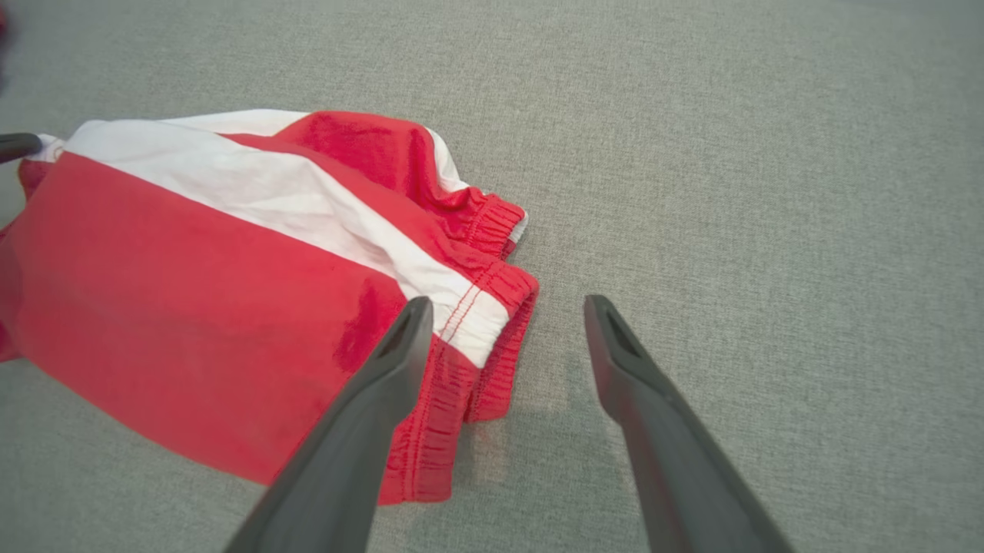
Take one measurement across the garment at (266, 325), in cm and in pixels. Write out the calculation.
True span ≈ 18.1 cm
Opposite edges: (263, 483), (272, 109)
Span in pixels = sqrt((272 - 263)^2 + (483 - 109)^2) = 374 px
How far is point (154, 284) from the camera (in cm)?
15.7
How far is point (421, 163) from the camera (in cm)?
17.4
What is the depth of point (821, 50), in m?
0.236
